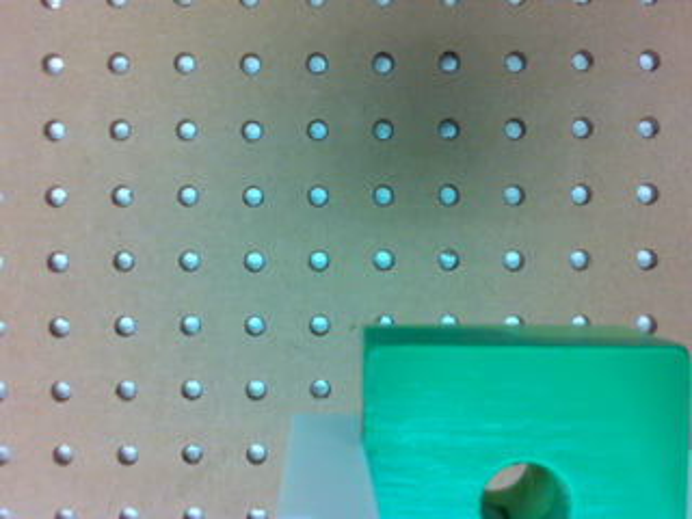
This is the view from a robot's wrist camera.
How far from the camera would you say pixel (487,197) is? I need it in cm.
24.7cm from the camera.
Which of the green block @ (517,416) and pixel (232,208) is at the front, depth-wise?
the green block @ (517,416)
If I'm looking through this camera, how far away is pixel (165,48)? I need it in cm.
It's roughly 24.5cm from the lens.
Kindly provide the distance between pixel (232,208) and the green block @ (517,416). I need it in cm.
That's roughly 15.8cm.
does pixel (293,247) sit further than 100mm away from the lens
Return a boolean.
True
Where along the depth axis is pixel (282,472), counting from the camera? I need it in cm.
I'd estimate 25.2cm.
